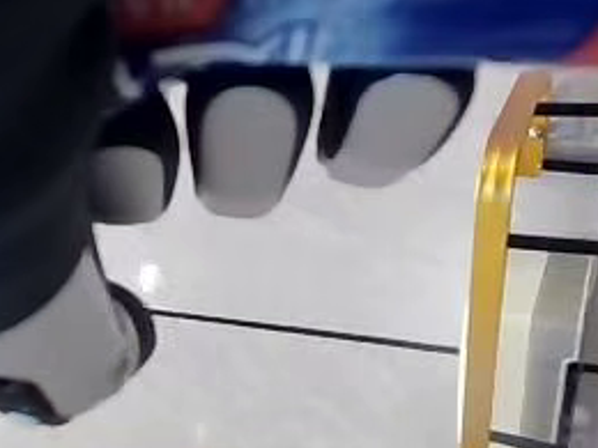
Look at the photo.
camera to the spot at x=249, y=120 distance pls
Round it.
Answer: ~12 centimetres
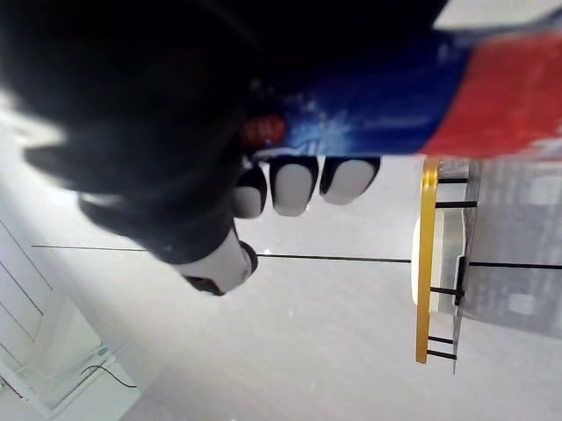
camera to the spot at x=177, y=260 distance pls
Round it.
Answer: ~9 centimetres
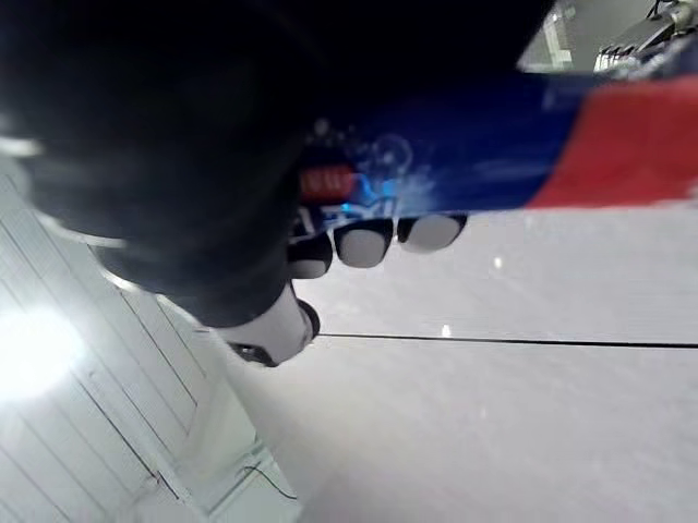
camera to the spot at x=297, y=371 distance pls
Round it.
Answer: ~94 centimetres
